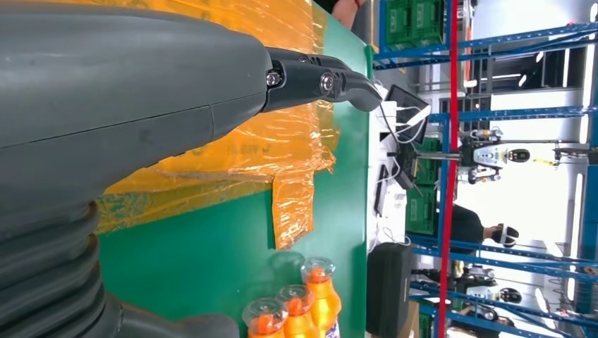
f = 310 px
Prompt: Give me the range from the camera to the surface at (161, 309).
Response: Approximately 31.1cm.

